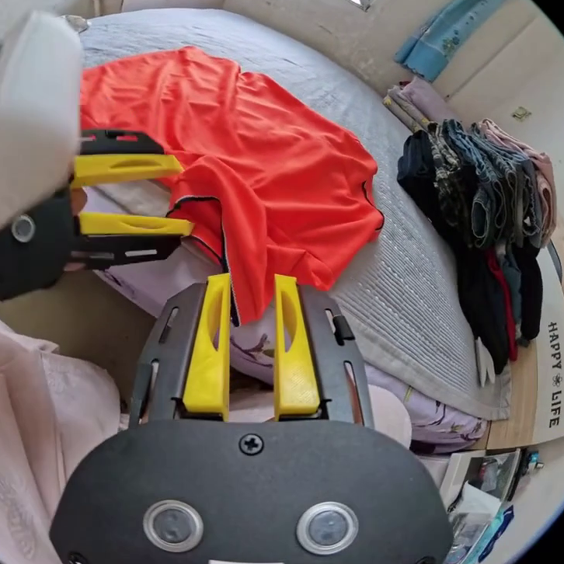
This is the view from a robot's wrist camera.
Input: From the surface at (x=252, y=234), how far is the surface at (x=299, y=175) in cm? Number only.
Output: 14.7
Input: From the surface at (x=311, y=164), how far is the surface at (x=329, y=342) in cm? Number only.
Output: 31.7
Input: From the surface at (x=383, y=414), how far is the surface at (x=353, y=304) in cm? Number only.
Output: 15.3
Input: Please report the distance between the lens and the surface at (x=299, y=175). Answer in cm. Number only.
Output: 30.6
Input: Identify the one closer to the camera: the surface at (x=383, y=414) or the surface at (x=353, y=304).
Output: surface at (x=383, y=414)
